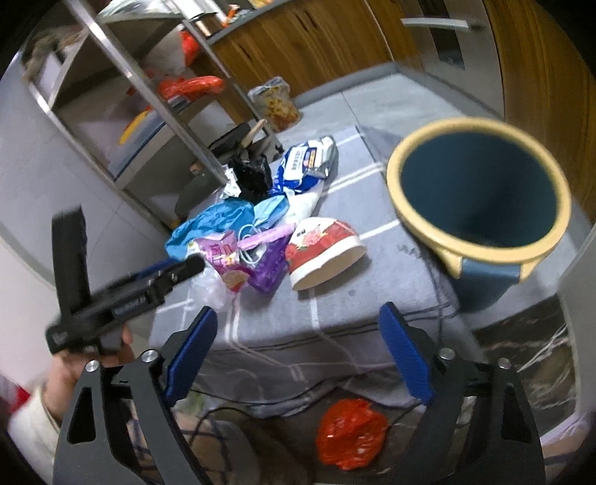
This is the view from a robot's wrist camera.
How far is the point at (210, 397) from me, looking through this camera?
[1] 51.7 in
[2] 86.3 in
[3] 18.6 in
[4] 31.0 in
[3]
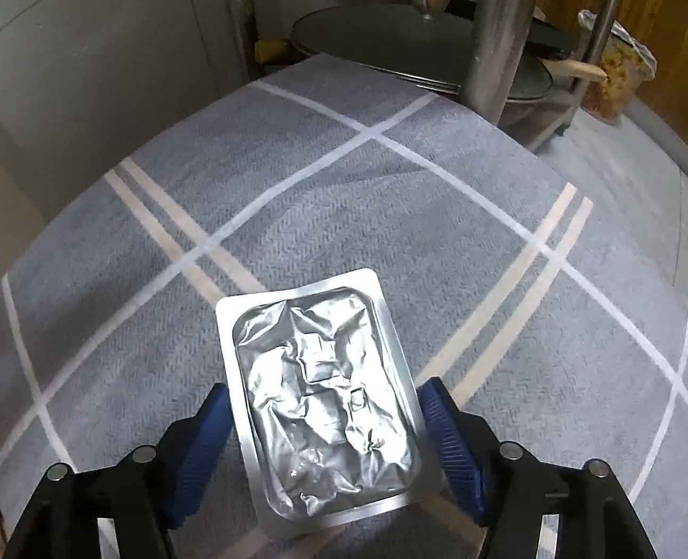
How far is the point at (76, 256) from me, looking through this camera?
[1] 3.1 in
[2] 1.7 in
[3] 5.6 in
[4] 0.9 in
[3]
